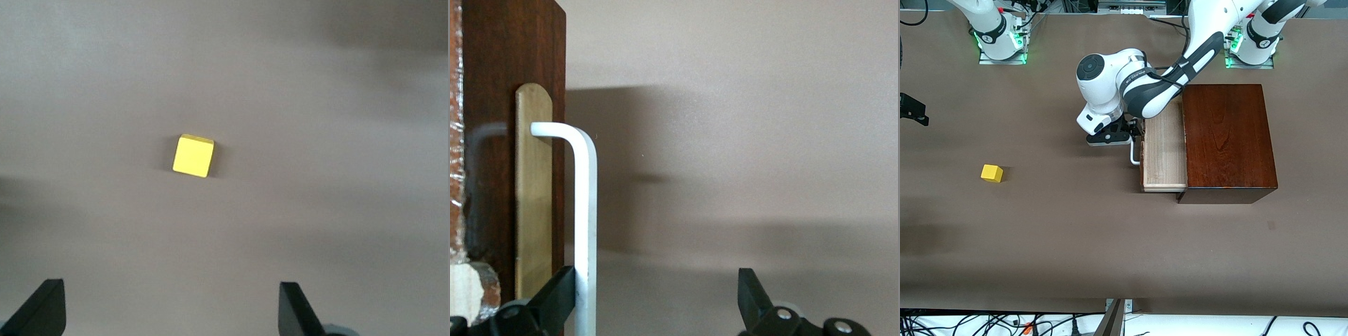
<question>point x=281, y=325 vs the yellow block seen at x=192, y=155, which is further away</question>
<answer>The yellow block seen at x=192, y=155</answer>
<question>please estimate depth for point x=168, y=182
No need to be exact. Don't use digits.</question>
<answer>Fifty-seven centimetres</answer>
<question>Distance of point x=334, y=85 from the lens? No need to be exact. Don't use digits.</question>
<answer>Fifty-four centimetres</answer>
